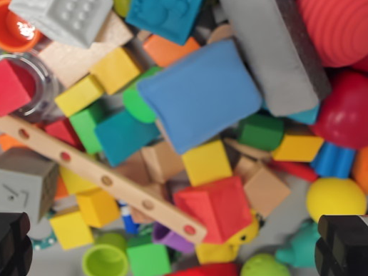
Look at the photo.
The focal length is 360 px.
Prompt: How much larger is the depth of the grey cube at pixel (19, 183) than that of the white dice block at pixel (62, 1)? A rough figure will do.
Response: About 6 cm.

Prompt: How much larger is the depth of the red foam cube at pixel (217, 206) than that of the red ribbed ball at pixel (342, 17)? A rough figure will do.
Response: About 8 cm.

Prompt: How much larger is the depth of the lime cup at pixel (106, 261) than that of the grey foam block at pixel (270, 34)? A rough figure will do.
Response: About 17 cm.

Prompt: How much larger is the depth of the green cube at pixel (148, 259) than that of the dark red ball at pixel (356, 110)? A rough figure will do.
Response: About 11 cm.

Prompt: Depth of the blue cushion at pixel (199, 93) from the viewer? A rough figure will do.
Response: The camera is 33 cm from the blue cushion at pixel (199, 93).

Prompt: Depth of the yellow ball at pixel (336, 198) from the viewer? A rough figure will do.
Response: I'd say 39 cm.

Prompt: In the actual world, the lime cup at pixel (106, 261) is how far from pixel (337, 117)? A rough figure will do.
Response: Around 33 cm.

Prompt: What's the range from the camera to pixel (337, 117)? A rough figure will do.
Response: It's roughly 34 cm from the lens.

